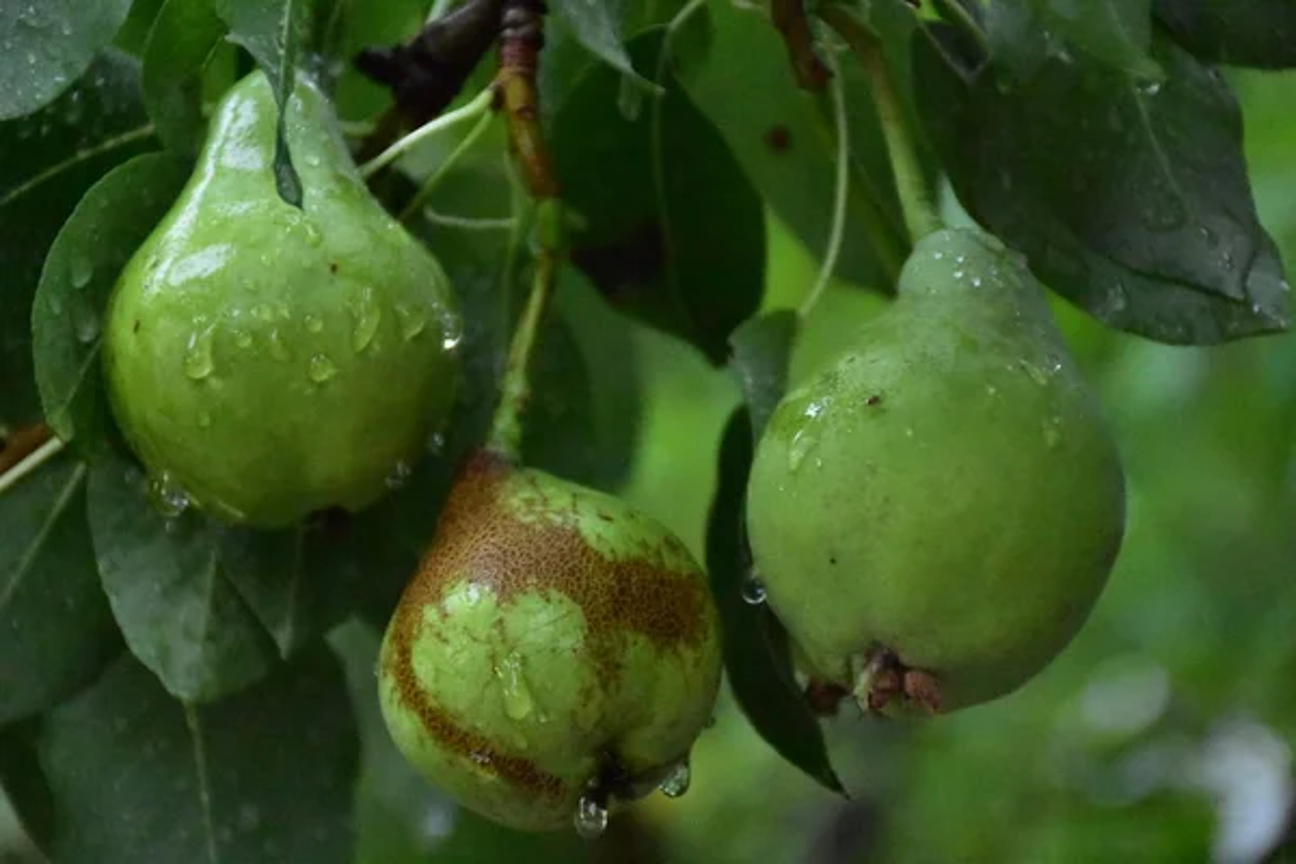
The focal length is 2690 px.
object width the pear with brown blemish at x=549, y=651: 5.6 cm.
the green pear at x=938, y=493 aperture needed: 5.7 cm.
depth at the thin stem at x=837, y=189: 51.9 cm.
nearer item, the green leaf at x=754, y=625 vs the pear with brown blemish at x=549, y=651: The pear with brown blemish.
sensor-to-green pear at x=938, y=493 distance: 40.6 cm.
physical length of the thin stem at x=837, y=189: 4.7 cm.
